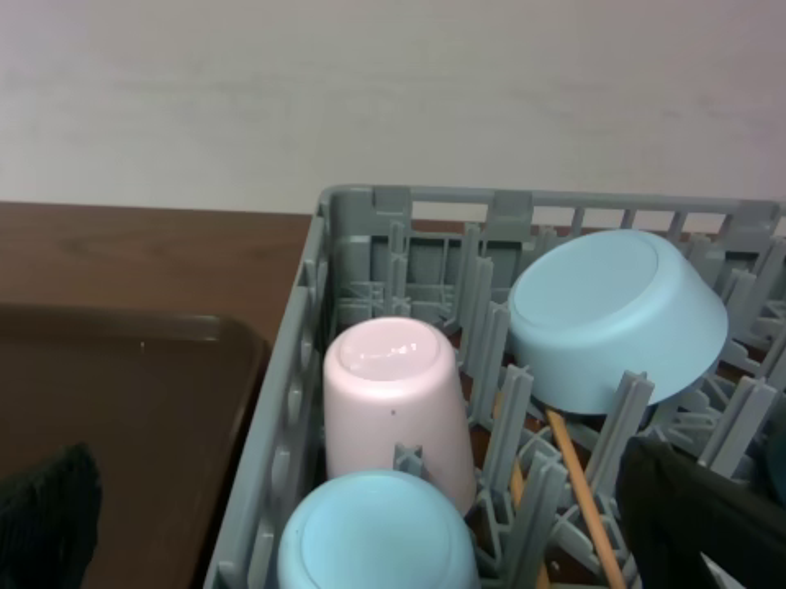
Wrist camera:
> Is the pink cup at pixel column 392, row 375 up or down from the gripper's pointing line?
Down.
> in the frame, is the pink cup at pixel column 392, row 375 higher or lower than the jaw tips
Higher.
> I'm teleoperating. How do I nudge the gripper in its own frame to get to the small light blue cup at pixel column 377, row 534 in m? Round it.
Right: 0.01 m / down: 0.06 m / forward: 0.04 m.
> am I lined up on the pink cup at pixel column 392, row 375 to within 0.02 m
No.
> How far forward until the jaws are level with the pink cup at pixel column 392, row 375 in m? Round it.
0.11 m.
